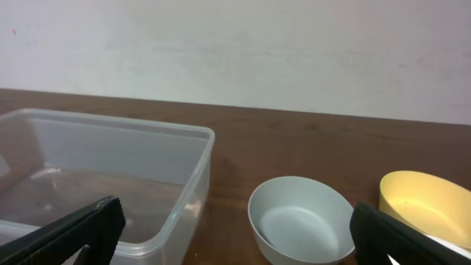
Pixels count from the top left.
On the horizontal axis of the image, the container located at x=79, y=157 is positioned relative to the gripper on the left.
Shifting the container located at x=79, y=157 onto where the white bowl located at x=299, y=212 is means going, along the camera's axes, 33.6 cm to the right, 6.5 cm down and 6.4 cm back.
